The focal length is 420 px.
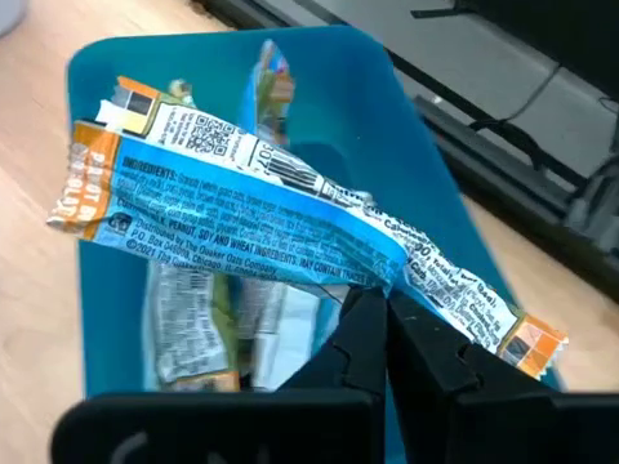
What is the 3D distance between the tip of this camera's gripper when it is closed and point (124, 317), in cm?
11.6

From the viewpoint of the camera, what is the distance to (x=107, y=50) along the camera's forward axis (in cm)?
16.9

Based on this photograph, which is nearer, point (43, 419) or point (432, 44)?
point (43, 419)

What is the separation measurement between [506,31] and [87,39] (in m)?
2.040

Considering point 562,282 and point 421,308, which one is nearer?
point 421,308

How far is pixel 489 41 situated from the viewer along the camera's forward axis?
1774mm

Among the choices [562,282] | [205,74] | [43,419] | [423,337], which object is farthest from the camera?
[562,282]

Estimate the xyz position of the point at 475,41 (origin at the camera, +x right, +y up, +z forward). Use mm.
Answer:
(717, 823, 1761)

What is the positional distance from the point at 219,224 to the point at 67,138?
166 mm

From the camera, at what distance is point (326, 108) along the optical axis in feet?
0.730

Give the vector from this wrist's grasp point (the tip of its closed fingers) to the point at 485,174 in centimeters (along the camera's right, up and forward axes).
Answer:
(7.5, 5.1, 11.1)

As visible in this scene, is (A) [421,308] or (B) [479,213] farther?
(B) [479,213]

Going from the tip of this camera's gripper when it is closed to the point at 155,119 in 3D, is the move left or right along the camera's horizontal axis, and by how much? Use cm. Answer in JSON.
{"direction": "left", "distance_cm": 5.4}

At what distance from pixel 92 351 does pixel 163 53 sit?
121 millimetres

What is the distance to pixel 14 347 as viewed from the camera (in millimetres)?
168

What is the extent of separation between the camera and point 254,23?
0.272 metres

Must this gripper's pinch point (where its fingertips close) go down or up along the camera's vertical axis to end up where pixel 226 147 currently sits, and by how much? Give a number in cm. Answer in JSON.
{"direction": "up", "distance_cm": 3.9}

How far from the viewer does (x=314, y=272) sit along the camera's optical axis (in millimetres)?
104

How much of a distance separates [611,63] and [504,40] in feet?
1.463

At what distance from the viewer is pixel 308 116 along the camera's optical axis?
0.226m

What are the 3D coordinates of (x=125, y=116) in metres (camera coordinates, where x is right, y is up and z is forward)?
(-0.041, 0.026, 0.096)

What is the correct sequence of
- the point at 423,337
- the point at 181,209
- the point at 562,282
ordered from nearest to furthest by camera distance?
the point at 423,337 → the point at 181,209 → the point at 562,282

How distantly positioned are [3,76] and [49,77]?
2.2cm

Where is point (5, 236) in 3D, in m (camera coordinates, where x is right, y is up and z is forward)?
(-0.131, -0.002, 0.192)

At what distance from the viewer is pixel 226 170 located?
9.8 centimetres

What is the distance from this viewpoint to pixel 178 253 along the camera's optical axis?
0.331ft

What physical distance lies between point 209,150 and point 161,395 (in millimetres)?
69
